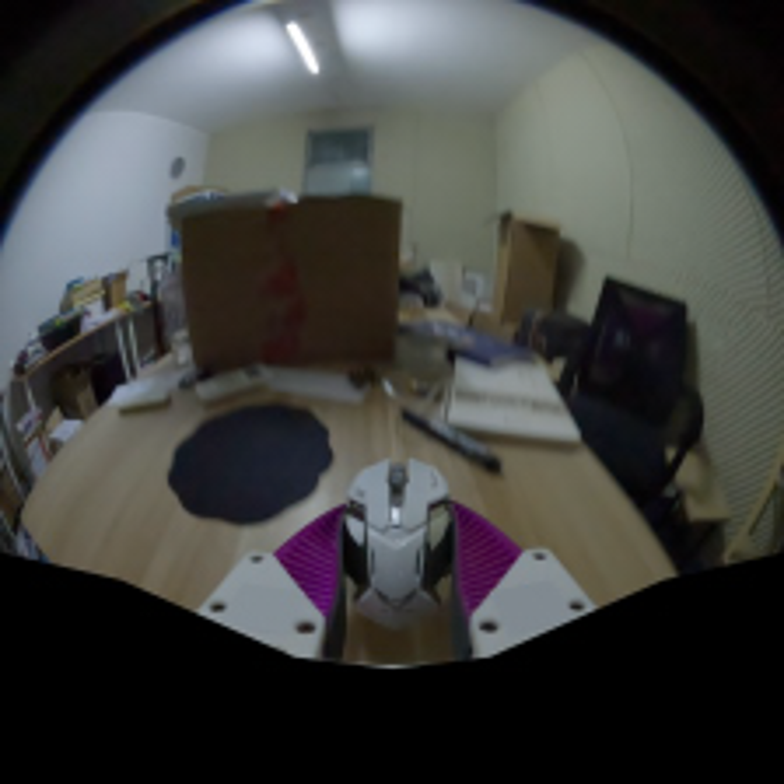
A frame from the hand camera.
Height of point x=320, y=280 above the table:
16 centimetres
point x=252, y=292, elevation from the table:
14 centimetres
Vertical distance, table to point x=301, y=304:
11 centimetres
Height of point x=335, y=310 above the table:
10 centimetres
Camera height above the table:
21 centimetres
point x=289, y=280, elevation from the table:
16 centimetres
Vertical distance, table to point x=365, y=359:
0 centimetres
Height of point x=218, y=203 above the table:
33 centimetres
